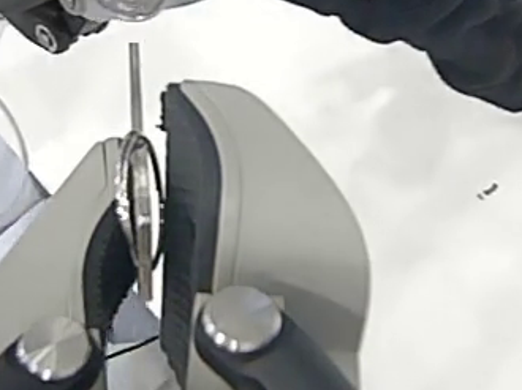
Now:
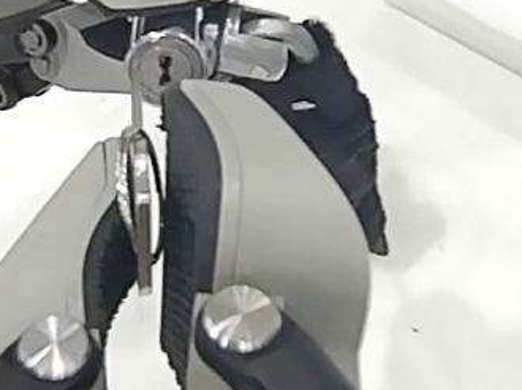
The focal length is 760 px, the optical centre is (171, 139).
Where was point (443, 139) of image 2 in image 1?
out of view
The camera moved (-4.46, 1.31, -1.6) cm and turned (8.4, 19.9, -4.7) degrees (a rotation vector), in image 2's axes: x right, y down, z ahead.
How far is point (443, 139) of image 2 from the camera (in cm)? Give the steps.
Same point in image 1: out of view, so can't triangulate
Depth by eye ≈ 44.1 cm
